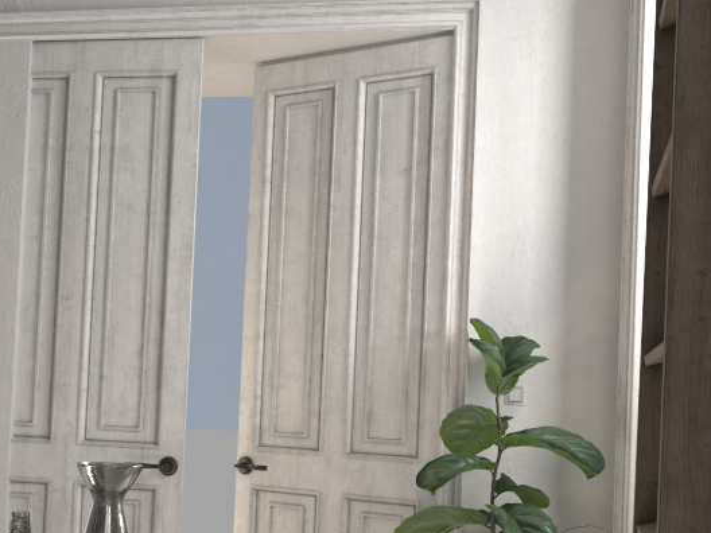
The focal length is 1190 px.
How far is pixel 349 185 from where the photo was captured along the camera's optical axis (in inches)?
203

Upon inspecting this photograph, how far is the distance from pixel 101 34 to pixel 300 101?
913 mm

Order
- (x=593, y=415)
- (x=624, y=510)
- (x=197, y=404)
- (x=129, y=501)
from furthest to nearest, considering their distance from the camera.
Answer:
1. (x=197, y=404)
2. (x=129, y=501)
3. (x=593, y=415)
4. (x=624, y=510)

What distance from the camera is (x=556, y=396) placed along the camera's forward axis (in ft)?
15.4

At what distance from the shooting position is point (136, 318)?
16.7 ft

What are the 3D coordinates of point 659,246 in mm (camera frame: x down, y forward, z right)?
(-28, 1841, 460)

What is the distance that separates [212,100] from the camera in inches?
1791

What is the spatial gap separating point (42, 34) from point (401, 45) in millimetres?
1574

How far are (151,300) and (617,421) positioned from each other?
78.8 inches

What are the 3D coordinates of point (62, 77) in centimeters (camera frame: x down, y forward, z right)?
(-83, 527, -129)

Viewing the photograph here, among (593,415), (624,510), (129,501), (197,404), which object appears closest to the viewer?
(624,510)

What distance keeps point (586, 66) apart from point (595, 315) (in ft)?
3.24

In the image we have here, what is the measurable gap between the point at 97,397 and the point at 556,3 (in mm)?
2502

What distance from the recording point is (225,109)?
45634mm

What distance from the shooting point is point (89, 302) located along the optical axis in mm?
5120

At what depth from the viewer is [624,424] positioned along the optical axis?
437 cm

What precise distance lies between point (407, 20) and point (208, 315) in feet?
139

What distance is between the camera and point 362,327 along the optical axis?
5055 mm

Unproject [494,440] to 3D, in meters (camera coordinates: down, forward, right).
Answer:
(0.63, 4.30, 0.50)

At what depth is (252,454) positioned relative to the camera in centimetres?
527

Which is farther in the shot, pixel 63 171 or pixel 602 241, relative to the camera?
pixel 63 171

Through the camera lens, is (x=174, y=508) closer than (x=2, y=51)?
Yes

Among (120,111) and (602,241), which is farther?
(120,111)
